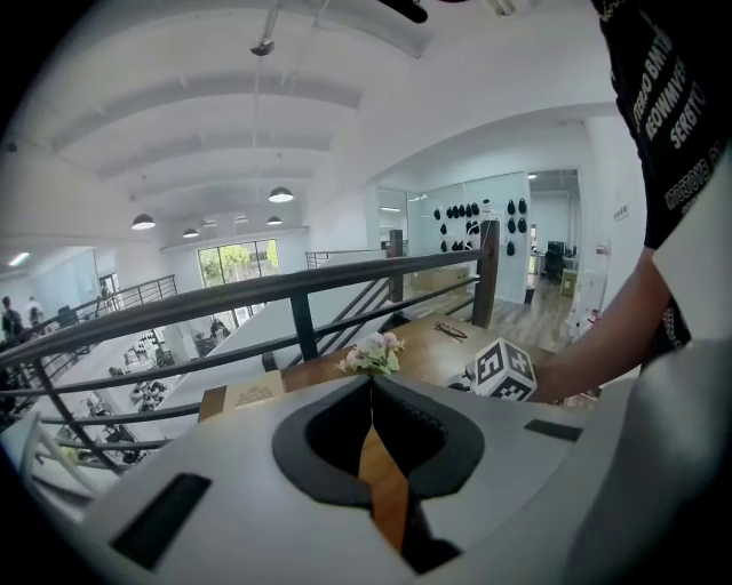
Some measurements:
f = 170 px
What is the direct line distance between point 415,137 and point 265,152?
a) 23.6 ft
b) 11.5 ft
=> b
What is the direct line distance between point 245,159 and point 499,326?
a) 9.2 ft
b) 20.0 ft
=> b
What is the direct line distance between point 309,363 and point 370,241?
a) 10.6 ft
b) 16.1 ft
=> a
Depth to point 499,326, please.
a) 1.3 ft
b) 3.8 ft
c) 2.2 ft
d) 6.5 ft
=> d
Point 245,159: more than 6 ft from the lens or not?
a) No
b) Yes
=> b
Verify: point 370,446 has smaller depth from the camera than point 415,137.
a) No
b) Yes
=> b
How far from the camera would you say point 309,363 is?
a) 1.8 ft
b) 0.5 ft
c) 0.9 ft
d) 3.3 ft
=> a
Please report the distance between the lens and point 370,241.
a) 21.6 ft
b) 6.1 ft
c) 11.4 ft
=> c
